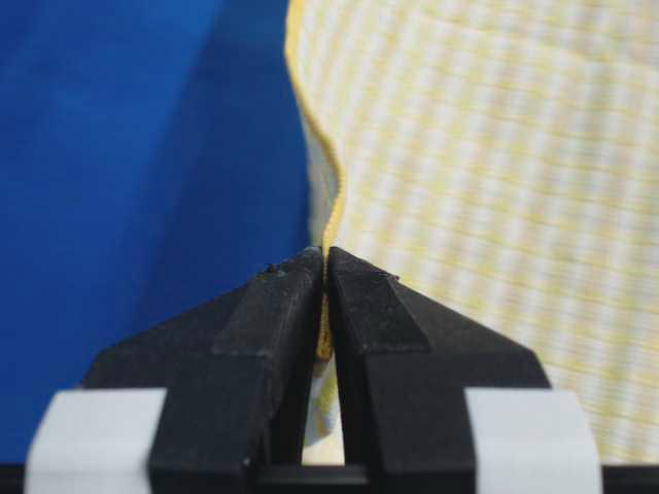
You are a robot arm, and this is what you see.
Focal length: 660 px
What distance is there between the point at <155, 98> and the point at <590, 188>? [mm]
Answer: 175
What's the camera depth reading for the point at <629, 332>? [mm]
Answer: 226
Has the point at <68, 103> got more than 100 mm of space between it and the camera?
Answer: Yes.
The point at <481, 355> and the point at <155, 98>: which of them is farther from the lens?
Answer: point at <155, 98>
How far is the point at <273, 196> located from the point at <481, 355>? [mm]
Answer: 177
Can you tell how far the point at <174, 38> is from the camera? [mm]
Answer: 280
